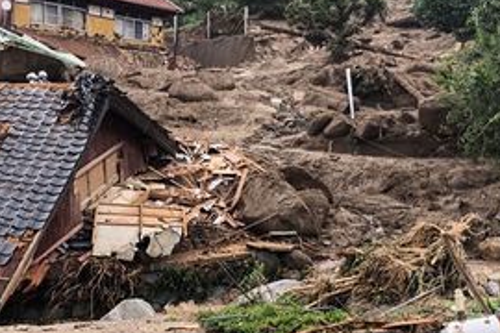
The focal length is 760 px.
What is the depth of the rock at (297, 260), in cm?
951.6
